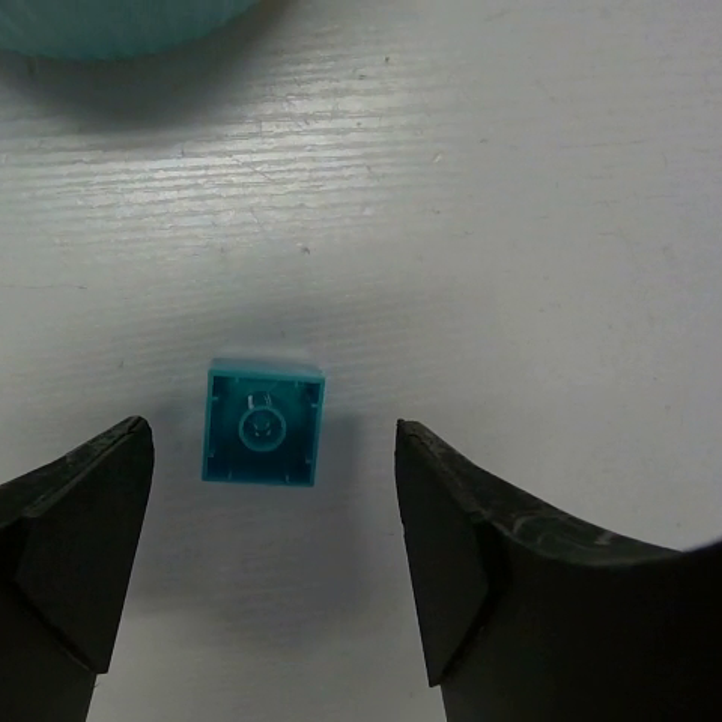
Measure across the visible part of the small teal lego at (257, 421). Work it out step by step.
Actual size ≈ 3.1 cm
Endpoints: (207, 418), (319, 425)
Size in pixels = √((319 − 207)² + (425 − 418)²) = 112 px
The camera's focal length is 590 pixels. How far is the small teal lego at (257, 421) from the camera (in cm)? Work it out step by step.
Depth = focal length × actual size / size in pixels = 590 × 3.1 / 112 = 16.3 cm
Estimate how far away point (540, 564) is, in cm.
6.1
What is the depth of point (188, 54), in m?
0.16
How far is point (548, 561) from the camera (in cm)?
6.1
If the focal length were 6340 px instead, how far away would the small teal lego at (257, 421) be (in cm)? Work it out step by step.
Depth = focal length × actual size / size in pixels = 6340 × 3.1 / 112 = 175.5 cm
